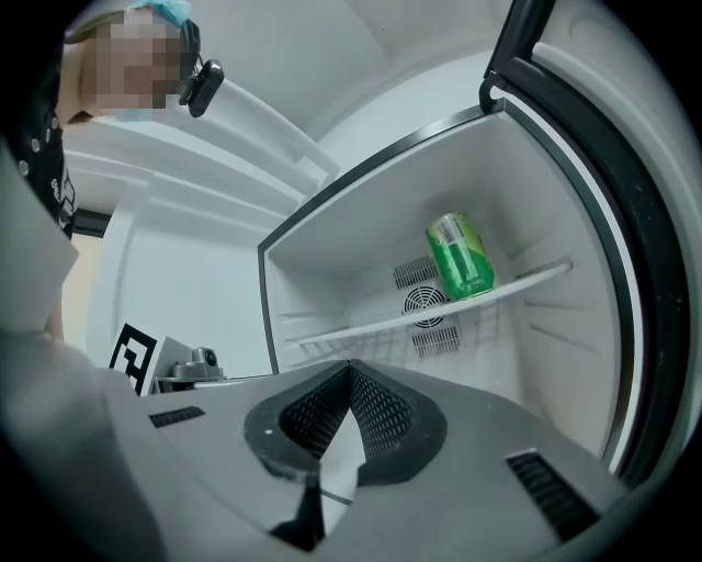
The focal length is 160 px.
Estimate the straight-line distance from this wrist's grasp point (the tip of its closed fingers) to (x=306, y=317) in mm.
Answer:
196

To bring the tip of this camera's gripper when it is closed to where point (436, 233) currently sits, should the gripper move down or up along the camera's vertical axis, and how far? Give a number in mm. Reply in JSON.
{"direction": "up", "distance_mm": 115}

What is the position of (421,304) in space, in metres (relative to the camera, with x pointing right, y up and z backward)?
(0.137, -0.048, -0.307)

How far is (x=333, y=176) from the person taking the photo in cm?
96.9

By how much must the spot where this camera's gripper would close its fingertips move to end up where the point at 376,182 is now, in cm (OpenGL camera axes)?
(3.6, 16.3, -6.5)

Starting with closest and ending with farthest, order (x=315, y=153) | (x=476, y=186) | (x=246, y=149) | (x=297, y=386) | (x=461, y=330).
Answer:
1. (x=297, y=386)
2. (x=476, y=186)
3. (x=461, y=330)
4. (x=246, y=149)
5. (x=315, y=153)

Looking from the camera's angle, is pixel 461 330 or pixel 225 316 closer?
pixel 461 330

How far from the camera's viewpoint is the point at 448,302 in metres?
0.282

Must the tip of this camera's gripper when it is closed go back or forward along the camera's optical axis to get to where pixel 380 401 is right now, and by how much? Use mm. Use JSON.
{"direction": "back", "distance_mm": 37}

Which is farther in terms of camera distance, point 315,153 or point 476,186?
point 315,153

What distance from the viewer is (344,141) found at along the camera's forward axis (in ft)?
3.036

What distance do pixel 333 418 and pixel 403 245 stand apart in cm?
31.6

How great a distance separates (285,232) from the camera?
0.234 m

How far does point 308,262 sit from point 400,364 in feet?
0.943

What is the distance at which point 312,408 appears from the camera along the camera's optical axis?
0.213 feet

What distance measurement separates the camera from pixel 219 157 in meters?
0.642

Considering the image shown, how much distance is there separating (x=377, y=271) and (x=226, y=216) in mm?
930

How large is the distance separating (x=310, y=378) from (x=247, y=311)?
0.832 meters

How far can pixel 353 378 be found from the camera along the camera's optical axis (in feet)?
0.311

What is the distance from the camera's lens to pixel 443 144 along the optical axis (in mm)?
129

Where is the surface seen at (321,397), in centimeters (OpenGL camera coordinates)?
(-1.5, -5.9, -7.2)

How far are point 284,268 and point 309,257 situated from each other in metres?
0.050

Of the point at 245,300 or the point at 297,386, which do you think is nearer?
the point at 297,386

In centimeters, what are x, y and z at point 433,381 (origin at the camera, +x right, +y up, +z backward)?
(4.1, -5.1, -7.0)

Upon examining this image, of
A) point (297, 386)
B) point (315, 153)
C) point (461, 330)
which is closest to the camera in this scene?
point (297, 386)

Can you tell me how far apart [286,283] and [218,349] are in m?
0.635

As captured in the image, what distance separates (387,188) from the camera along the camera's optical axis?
0.594 ft
